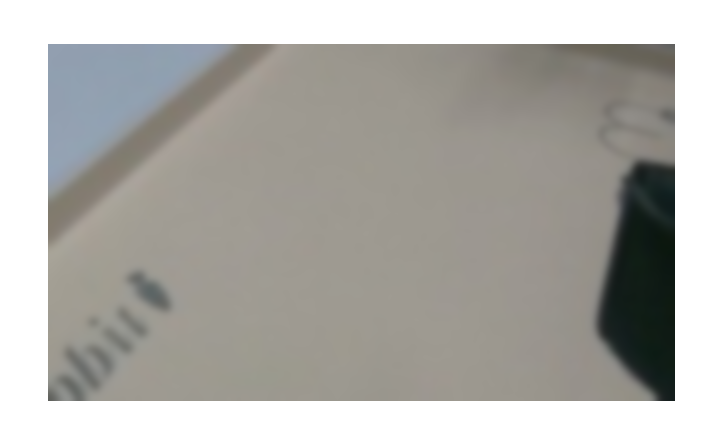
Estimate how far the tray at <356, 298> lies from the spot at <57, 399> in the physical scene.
4 inches
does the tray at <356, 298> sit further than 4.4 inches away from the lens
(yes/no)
yes
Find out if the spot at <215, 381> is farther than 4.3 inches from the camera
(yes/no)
yes
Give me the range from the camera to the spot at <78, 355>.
9 inches
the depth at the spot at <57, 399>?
8 inches
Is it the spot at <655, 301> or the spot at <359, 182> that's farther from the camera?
the spot at <359, 182>
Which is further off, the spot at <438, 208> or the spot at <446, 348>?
the spot at <438, 208>
